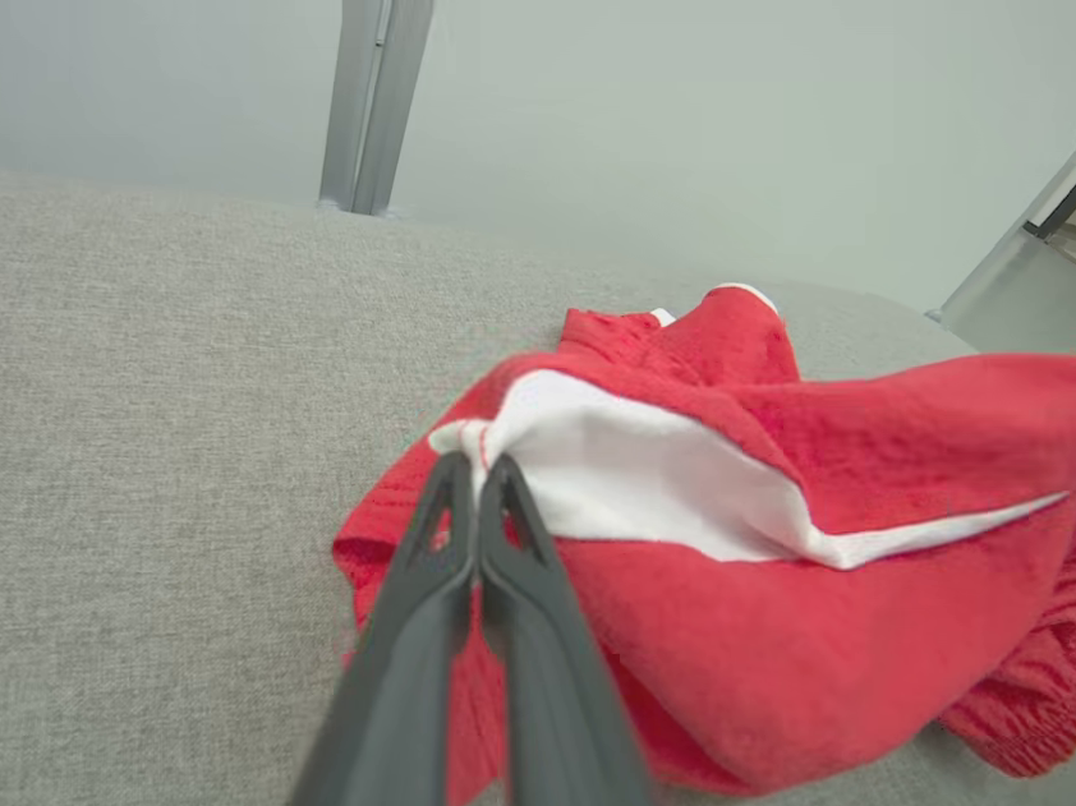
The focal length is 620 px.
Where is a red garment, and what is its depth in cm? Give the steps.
Position in the image: (868, 551)
Edges: (722, 793), (802, 383)
Span in pixels = √((802 - 722)² + (793 - 383)²) = 418 px
Actual span ≈ 11.0 cm
Distance from the camera = focal length × actual span / span in pixels = 620 × 11.0 / 418 = 16.3 cm
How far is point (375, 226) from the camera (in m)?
0.37
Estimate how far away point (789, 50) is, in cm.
66.0
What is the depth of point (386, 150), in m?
0.63
